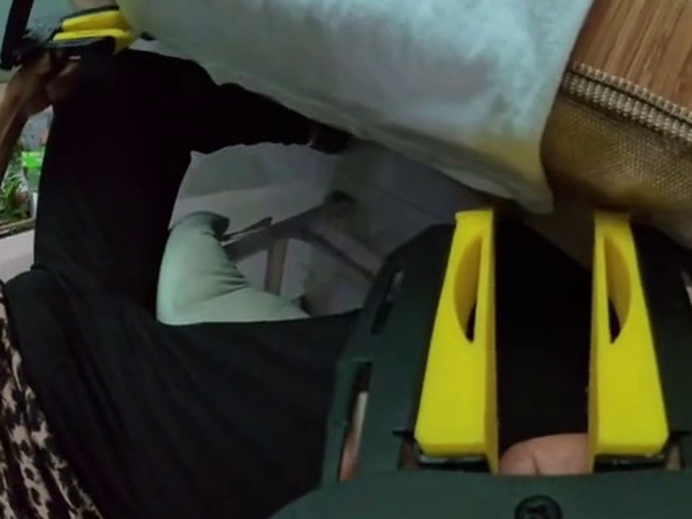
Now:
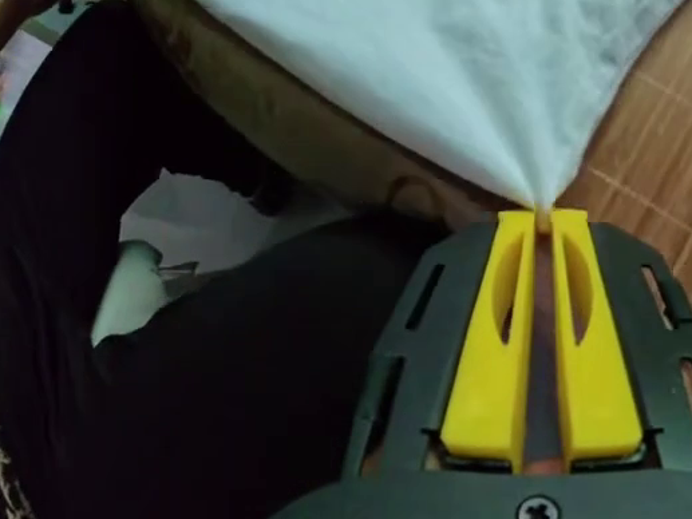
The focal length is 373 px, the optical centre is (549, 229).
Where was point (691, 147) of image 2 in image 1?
out of view
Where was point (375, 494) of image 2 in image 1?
on the gripper
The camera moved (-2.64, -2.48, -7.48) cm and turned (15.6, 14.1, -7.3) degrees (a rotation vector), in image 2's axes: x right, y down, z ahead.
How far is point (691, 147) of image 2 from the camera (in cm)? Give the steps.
Match in image 1: out of view, so can't triangulate
Depth by eye ≈ 22.9 cm
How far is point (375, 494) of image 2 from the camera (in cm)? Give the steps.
Match in image 1: it moves with the camera, so can't triangulate
Depth by eye ≈ 4.5 cm
